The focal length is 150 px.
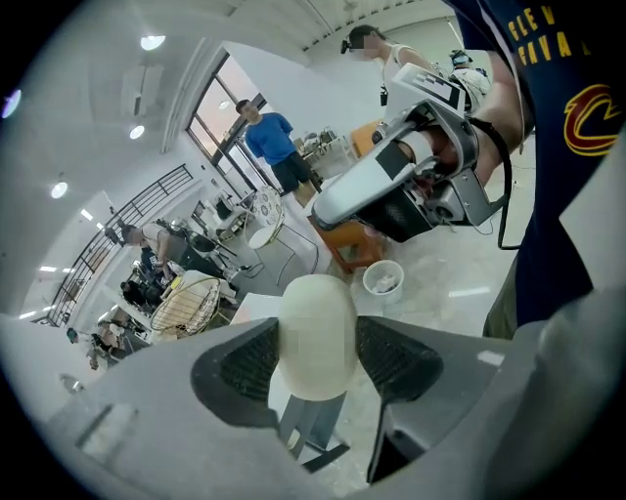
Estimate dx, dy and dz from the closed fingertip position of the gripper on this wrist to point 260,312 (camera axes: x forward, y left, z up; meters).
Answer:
(0.407, 0.219, -0.207)

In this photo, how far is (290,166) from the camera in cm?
167.2

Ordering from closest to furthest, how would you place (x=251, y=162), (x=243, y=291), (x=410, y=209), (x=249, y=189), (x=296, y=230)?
1. (x=410, y=209)
2. (x=243, y=291)
3. (x=296, y=230)
4. (x=251, y=162)
5. (x=249, y=189)

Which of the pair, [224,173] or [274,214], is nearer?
[274,214]

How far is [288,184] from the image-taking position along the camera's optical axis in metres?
1.799

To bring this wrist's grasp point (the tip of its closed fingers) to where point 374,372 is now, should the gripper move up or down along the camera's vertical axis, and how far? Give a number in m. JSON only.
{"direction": "down", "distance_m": 0.022}

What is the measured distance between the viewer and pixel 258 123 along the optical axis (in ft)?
4.431

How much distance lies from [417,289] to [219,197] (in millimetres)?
6364

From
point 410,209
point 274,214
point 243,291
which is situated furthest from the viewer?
point 243,291

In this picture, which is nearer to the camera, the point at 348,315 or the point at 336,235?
the point at 348,315

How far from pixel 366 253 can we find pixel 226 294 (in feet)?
4.155

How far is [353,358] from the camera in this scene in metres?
0.082

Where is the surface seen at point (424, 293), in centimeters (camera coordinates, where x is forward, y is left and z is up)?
(91.0, -79.8, -35.5)

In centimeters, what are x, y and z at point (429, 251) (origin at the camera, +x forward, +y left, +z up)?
(110.4, -99.4, -5.5)

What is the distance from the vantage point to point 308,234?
6.084ft

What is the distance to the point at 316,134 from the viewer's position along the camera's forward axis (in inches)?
99.27

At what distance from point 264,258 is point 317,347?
2123 mm

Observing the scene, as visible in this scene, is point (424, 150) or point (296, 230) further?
point (296, 230)

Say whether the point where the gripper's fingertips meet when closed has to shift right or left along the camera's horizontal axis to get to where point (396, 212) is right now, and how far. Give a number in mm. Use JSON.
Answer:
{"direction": "right", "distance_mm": 72}

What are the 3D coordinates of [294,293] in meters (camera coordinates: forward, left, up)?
(0.094, 0.014, -0.032)

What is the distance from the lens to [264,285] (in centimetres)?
156.2

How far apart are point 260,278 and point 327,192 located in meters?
1.809

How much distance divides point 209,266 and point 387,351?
2.066 m

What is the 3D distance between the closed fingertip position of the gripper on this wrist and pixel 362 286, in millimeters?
1245

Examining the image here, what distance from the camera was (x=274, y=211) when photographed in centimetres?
126.5

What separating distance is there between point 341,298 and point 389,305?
44.86 inches

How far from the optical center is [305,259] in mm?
1529
